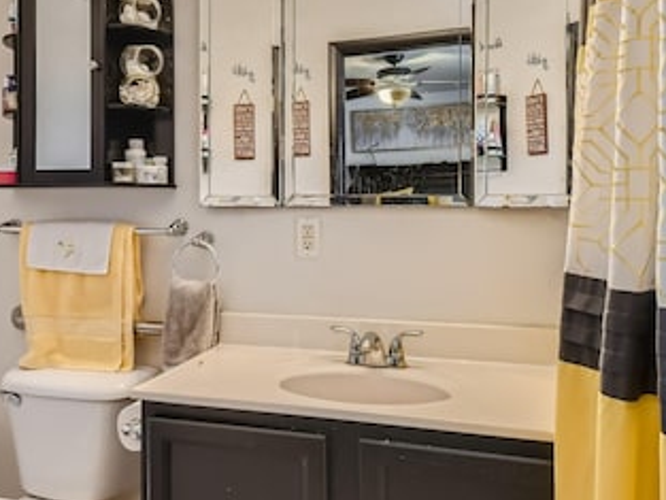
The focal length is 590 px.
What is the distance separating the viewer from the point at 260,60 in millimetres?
1620

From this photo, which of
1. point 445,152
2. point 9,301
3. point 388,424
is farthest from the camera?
point 9,301

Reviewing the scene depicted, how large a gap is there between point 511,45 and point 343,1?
1.50 ft

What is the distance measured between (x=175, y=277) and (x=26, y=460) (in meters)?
0.64

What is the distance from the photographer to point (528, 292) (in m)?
1.51

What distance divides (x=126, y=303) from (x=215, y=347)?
294 millimetres

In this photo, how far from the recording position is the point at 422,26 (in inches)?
59.5

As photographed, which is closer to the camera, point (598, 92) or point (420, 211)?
point (598, 92)

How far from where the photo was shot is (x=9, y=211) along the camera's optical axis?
6.12 ft

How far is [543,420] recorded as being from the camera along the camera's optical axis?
3.74ft

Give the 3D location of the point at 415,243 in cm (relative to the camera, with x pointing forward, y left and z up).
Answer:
(157, -21, 2)

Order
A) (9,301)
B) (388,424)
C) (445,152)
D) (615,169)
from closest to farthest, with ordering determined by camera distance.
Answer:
(615,169) → (388,424) → (445,152) → (9,301)

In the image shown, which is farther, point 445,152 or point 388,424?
point 445,152

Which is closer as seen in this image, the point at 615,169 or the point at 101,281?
the point at 615,169

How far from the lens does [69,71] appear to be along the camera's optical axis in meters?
1.61

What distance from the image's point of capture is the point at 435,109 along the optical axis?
152cm

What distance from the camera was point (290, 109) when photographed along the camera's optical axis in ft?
5.31

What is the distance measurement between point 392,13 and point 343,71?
0.19m

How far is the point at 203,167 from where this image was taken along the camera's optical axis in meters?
1.67

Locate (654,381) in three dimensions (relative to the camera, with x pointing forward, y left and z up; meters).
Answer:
(0.74, -0.38, -0.15)

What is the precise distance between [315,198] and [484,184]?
441mm

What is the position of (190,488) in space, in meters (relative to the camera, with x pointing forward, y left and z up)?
(1.28, 0.31, -0.50)

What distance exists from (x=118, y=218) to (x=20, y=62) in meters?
0.54
